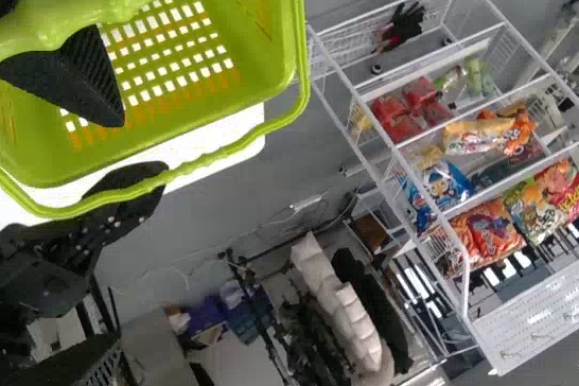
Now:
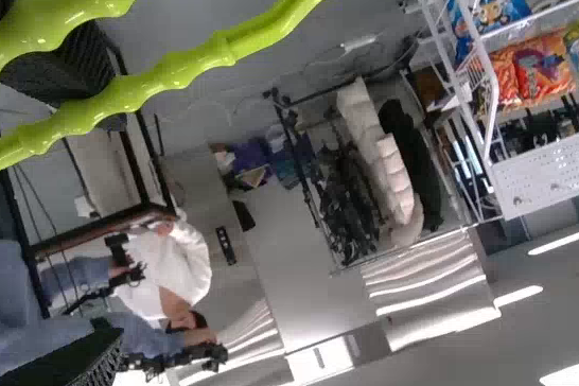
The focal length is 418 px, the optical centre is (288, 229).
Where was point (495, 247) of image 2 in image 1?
[457, 372]
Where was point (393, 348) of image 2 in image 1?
out of view
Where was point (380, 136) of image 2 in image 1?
[337, 285]
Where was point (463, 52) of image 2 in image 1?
[424, 221]
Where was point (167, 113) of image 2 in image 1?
[121, 285]
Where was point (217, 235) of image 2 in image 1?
out of view
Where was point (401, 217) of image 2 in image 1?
[371, 365]
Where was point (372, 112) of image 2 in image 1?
[327, 264]
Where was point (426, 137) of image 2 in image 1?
[379, 279]
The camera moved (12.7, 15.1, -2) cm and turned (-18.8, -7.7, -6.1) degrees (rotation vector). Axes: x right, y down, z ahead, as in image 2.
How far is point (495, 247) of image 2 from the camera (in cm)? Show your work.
Same point in image 1: (457, 372)
Lens distortion: small
Corrected for the turn = (457, 372) rotated by (18.8, 7.7, 6.1) degrees = (504, 254)
Parallax in x = 504 - 495 = 9 px, too small to triangulate
Estimated depth: about 784.0 cm
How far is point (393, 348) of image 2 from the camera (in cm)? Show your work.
Same point in image 1: out of view, so can't triangulate
Estimated depth: about 371.5 cm
